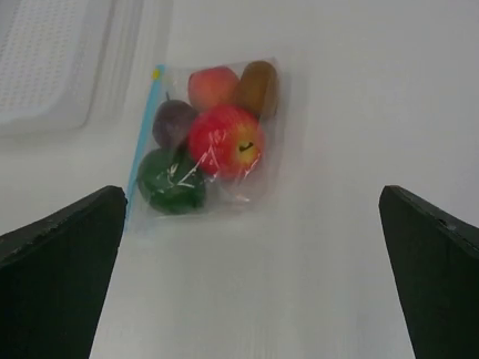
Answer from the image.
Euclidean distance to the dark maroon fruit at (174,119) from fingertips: 36cm.
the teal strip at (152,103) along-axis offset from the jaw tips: 31cm.
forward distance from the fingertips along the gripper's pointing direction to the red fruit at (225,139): 20cm.
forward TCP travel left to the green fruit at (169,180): 17cm.
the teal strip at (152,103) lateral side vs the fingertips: Left.
